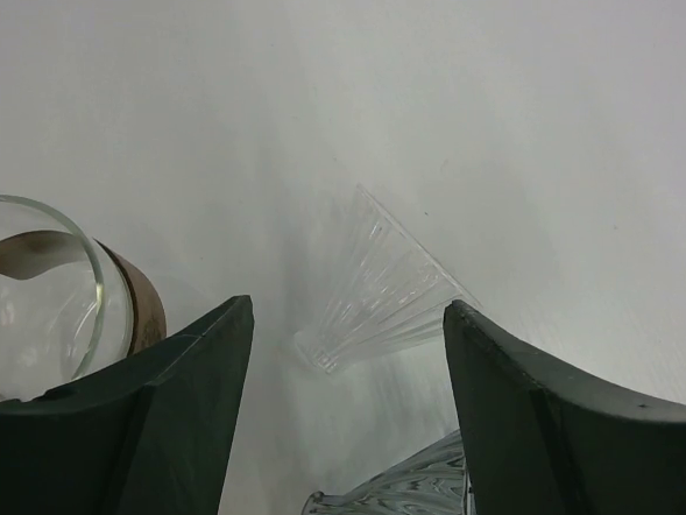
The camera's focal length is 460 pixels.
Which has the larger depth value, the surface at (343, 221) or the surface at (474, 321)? The surface at (343, 221), by depth.
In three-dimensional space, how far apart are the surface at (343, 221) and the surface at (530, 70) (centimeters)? 17.2 centimeters
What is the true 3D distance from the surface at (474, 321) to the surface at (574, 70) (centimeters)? About 27.3 centimeters apart.
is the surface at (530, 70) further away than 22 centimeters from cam yep
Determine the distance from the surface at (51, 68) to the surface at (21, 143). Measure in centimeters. About 5.7 centimeters.
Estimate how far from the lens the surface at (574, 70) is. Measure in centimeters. The surface at (574, 70) sits about 31.3 centimeters away.
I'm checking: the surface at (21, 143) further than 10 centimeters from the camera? yep
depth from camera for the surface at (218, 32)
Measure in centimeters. Looks like 30.7 centimeters.
